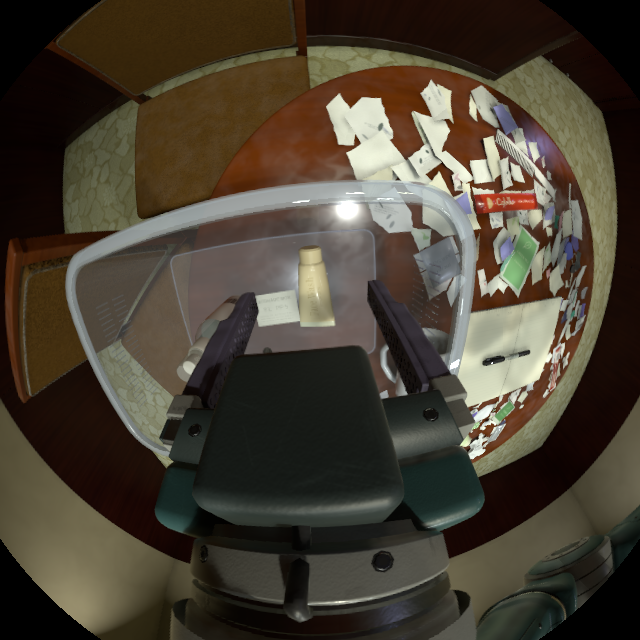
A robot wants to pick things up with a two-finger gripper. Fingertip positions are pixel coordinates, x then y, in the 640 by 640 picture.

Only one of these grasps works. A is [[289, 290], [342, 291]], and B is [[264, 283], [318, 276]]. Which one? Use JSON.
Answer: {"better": "A", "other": "finger_hits_object"}

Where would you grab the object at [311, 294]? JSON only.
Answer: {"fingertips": [[290, 289], [338, 286]]}

